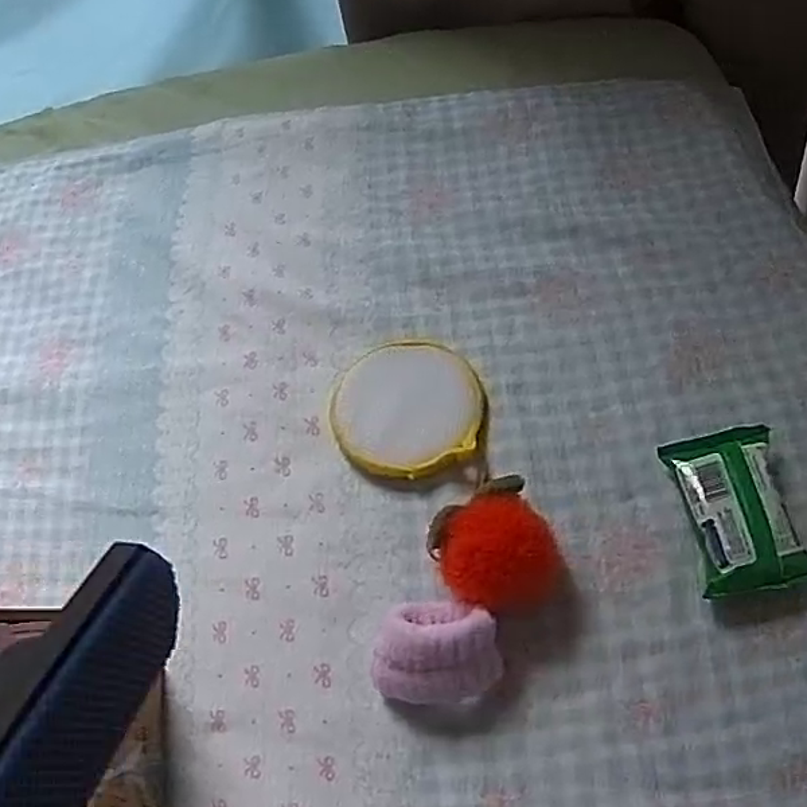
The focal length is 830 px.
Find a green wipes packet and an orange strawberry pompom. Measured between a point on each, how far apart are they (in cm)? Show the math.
Green wipes packet: at (733, 503), depth ≈ 48.8 cm
Orange strawberry pompom: at (495, 545), depth ≈ 45.3 cm
Offset in the image plane ≈ 14.6 cm
Depth offset = 48.8 − 45.3 = 3.5 cm
Distance = √(offset in the image plane² + depth offset²) = √(14.6² + 3.5²) = 15.0 cm
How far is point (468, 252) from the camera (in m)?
0.663
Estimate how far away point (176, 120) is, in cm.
80.2
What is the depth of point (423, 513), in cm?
53.3
